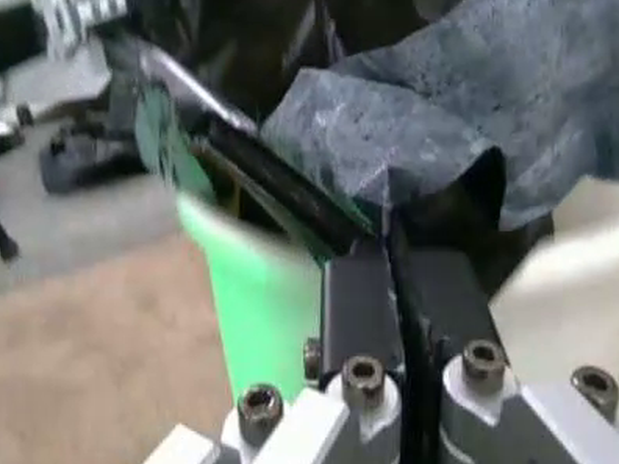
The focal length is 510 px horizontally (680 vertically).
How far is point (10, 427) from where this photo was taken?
1.949 ft

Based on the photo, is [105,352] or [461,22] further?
[105,352]

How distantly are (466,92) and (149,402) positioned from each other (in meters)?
0.541

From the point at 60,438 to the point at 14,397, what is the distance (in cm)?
11.1

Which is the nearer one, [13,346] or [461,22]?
[461,22]

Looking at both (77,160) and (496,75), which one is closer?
(496,75)

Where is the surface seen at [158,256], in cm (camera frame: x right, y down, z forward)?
(-26.0, 3.3, 88.6)

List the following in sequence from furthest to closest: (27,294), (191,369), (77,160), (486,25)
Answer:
(77,160), (27,294), (191,369), (486,25)

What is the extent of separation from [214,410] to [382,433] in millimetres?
516

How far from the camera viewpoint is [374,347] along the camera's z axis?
98 millimetres

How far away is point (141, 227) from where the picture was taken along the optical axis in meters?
0.992

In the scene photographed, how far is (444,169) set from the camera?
13.1 centimetres

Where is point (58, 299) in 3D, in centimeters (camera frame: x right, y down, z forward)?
(-39.6, 8.0, 81.4)

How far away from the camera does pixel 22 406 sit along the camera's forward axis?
24.44 inches

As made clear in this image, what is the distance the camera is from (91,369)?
0.662 m

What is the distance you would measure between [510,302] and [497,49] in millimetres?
61

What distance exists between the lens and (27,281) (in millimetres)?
873

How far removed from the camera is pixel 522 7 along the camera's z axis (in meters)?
0.138

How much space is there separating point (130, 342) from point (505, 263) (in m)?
0.631

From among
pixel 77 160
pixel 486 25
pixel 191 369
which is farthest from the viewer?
pixel 77 160

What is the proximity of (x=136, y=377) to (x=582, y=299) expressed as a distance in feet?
1.866

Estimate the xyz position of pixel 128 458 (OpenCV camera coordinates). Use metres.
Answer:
(-0.188, 0.177, 0.532)

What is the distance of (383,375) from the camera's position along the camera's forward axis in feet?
0.293
